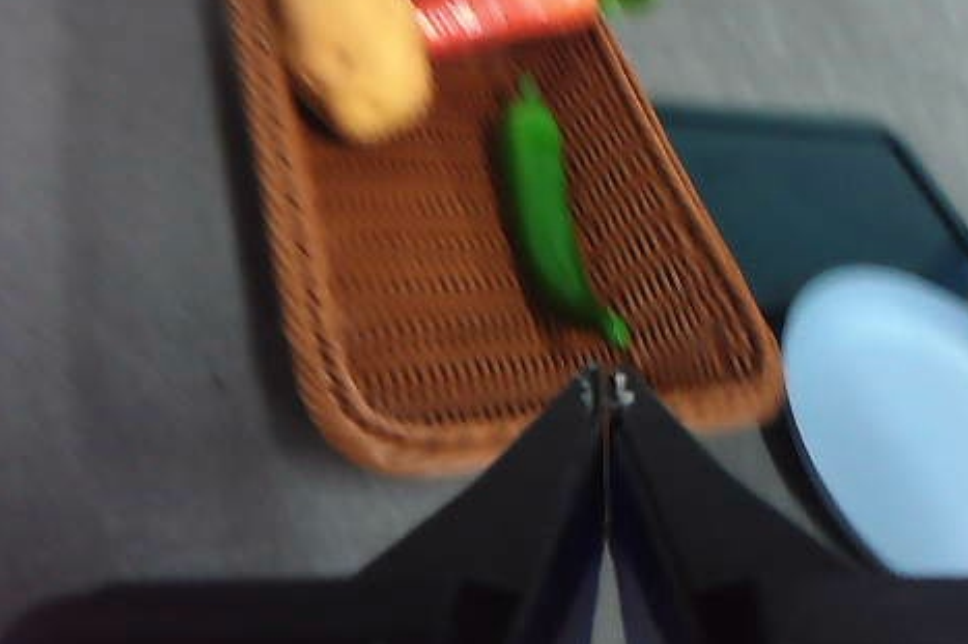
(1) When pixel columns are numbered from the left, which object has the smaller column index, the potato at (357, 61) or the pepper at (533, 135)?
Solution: the potato
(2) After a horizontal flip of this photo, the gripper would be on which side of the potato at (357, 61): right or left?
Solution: left
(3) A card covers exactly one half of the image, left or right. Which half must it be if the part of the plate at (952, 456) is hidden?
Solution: right
